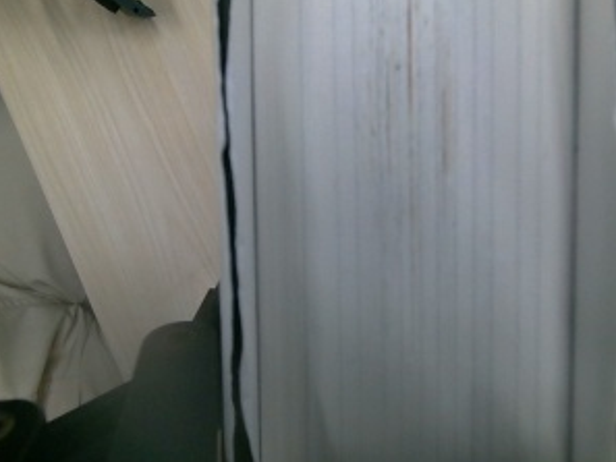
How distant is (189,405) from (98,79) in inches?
11.52

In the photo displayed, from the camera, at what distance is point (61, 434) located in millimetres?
63

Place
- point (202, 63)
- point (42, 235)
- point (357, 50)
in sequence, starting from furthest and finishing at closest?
point (42, 235) → point (202, 63) → point (357, 50)

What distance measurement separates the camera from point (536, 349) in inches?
2.28

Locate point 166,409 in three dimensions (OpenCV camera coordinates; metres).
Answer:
(-0.019, 0.024, 0.061)

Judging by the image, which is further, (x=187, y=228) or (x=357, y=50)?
(x=187, y=228)

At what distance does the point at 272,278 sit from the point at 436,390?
0.027 meters

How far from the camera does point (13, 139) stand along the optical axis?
1.222ft

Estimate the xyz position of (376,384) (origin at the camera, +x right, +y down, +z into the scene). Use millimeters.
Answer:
(9, 21, 61)

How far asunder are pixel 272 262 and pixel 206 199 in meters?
0.240

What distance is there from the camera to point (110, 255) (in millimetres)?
300

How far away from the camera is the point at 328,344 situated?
62 mm

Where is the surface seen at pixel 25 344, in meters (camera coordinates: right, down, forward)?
(-0.228, 0.092, 0.372)

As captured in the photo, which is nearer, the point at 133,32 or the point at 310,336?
the point at 310,336

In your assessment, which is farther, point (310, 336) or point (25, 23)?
point (25, 23)

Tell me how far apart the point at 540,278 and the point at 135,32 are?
30.8 cm

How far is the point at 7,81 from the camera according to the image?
305 millimetres

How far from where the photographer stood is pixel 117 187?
11.77 inches

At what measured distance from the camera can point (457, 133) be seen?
0.057 m

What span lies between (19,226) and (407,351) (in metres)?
0.406

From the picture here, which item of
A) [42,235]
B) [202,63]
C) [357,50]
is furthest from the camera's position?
[42,235]

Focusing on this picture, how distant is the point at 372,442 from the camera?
0.204ft
